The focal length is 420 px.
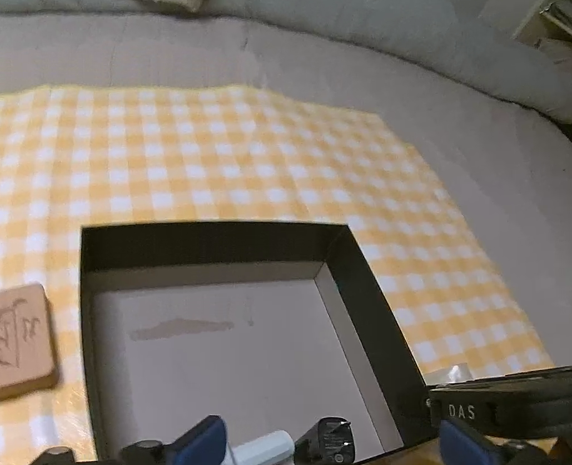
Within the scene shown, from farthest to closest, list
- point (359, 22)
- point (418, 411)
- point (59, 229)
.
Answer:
1. point (359, 22)
2. point (59, 229)
3. point (418, 411)

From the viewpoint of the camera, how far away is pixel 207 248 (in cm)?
29.4

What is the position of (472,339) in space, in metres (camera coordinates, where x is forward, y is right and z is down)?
(0.379, 0.189, 0.103)

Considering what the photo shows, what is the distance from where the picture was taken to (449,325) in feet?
1.26

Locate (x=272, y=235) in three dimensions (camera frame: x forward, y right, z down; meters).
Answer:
(0.308, -0.010, 0.002)

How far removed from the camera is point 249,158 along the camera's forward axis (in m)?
0.46

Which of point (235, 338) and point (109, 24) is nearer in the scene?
point (235, 338)

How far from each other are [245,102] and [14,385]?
43.1cm

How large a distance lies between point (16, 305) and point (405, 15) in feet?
3.44

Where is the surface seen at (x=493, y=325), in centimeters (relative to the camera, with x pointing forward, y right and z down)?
(40.7, 22.8, 9.5)

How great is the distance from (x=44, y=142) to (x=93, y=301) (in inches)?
8.54

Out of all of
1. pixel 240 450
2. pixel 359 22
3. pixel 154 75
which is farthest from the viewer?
pixel 359 22

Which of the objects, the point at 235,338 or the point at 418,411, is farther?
the point at 235,338

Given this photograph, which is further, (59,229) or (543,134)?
(543,134)

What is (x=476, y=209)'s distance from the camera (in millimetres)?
579

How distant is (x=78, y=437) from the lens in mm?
209

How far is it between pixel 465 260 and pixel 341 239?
235mm

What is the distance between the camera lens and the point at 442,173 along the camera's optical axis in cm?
61.9

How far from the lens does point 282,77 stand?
66.4 centimetres

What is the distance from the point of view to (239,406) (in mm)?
258

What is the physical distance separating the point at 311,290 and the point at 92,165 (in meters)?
0.25

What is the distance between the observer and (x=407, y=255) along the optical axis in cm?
43.9

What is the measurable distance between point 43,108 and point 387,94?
1.990ft
